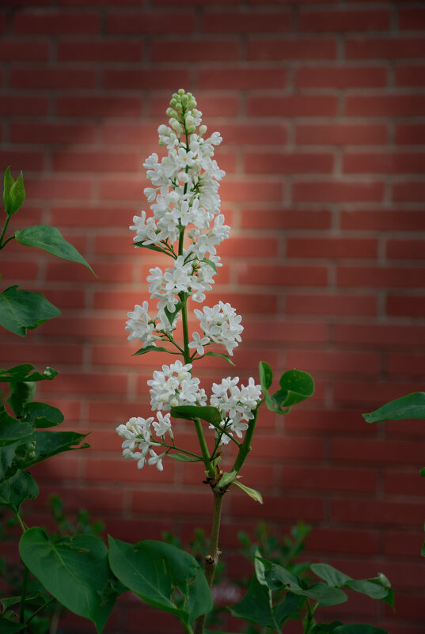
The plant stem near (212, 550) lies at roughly 26.2in from the camera.
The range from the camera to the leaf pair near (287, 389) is 25.2in.
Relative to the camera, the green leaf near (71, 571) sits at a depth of 24.2in.
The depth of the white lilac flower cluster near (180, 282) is 25.7in.
